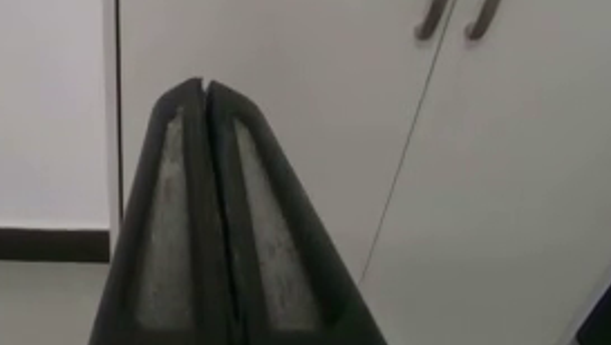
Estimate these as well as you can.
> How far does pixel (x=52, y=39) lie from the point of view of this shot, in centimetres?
The depth of pixel (x=52, y=39) is 90.5 cm.
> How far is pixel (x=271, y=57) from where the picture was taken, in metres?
From the viewpoint of this photo, pixel (x=271, y=57) is 0.616 m away.
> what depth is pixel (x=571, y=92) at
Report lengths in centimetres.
The estimated depth of pixel (x=571, y=92) from the camera is 70.3 cm.
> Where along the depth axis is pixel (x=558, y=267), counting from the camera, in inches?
Pixel (x=558, y=267) lies at roughly 34.8 in from the camera.
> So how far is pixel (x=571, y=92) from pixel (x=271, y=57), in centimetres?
The segment joining pixel (x=571, y=92) and pixel (x=271, y=57) has a length of 27.3 cm.
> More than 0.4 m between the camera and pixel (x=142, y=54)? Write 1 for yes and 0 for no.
1
